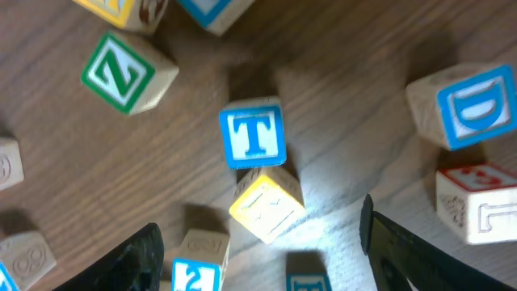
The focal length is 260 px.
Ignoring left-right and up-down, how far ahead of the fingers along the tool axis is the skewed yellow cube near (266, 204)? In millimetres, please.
41
